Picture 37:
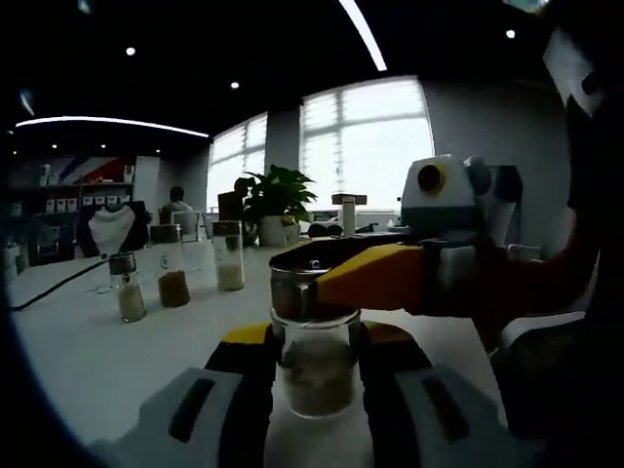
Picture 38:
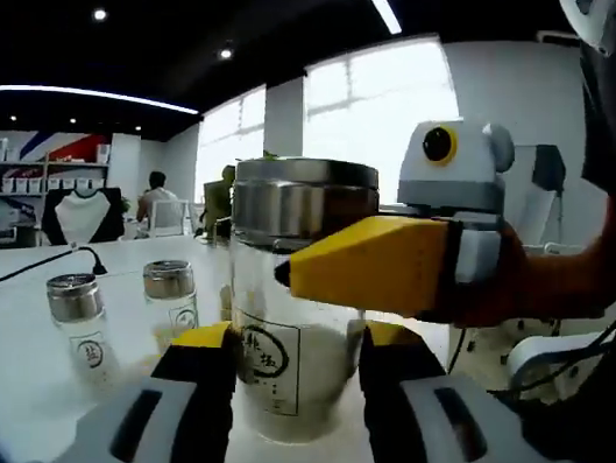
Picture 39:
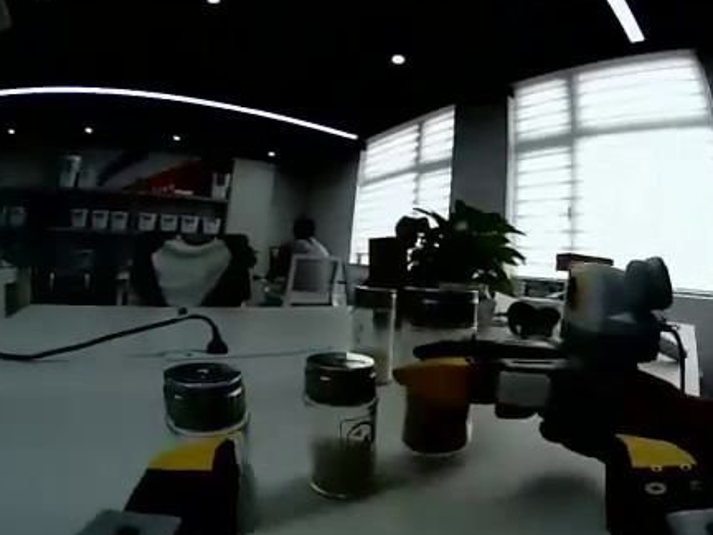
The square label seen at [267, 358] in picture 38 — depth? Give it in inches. The square label seen at [267, 358] in picture 38 is at a depth of 3 inches.
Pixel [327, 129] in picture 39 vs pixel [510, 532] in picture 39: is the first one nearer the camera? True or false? False
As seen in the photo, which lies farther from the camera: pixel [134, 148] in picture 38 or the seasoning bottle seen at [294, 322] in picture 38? Looking at pixel [134, 148] in picture 38 and the seasoning bottle seen at [294, 322] in picture 38, the one further back is pixel [134, 148] in picture 38.
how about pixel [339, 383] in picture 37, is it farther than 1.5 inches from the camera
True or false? True
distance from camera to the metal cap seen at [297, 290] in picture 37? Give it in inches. The camera sees the metal cap seen at [297, 290] in picture 37 at a depth of 3 inches.
